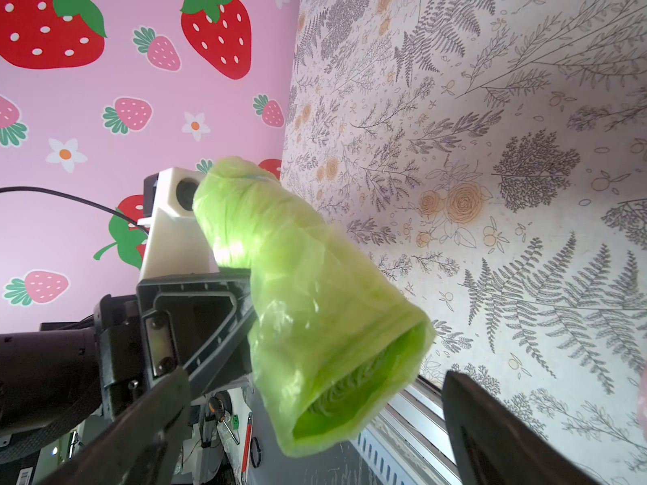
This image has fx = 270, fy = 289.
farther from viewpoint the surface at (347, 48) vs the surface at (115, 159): The surface at (115, 159)
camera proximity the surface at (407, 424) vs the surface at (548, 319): The surface at (548, 319)
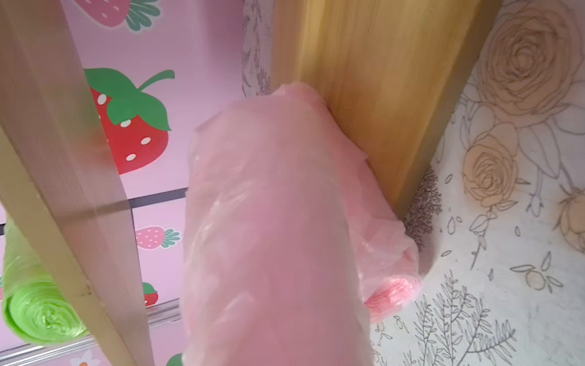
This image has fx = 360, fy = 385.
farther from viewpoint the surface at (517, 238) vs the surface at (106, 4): The surface at (106, 4)
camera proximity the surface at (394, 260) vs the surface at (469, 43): The surface at (469, 43)
